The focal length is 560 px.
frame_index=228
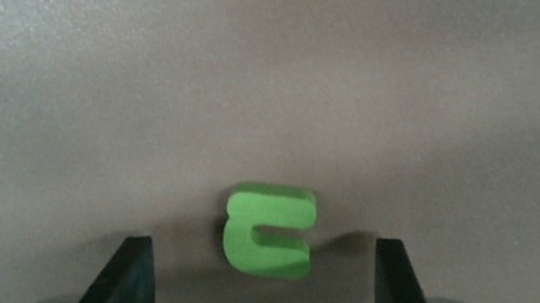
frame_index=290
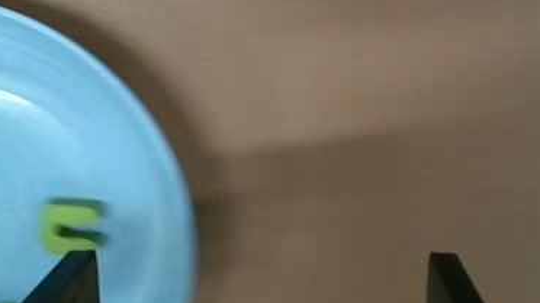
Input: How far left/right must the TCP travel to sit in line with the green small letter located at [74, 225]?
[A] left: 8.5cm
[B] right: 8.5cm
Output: A
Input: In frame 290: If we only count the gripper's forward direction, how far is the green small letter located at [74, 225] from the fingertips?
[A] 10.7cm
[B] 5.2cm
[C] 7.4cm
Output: C
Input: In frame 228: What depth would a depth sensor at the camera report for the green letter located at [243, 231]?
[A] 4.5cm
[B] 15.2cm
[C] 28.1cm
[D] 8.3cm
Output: B
